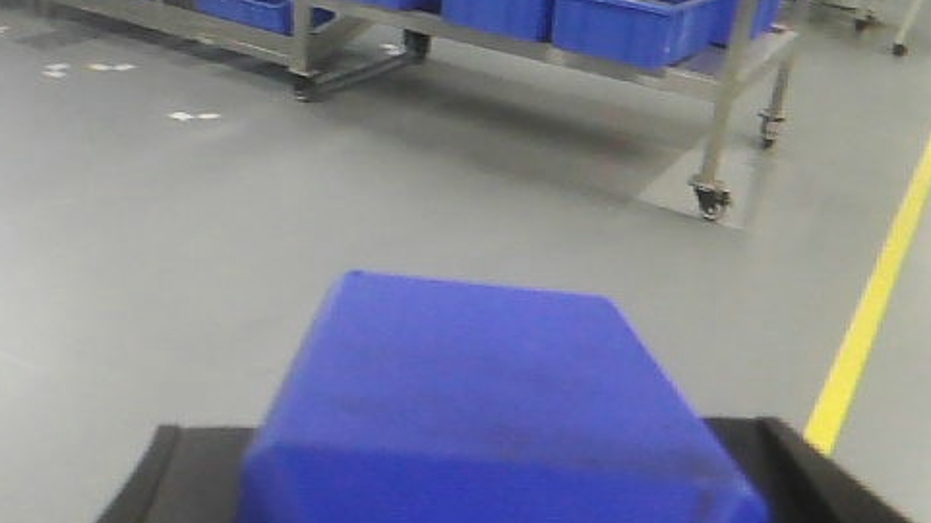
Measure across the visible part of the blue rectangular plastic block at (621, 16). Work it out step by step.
Real span ≈ 45.2 cm
Edge pixels: (557, 6), (711, 32)
Span in the image = sqrt((711 - 557)^2 + (32 - 6)^2) = 156 px
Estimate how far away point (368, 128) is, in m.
3.00
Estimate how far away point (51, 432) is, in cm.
162.8
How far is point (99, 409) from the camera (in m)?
1.69
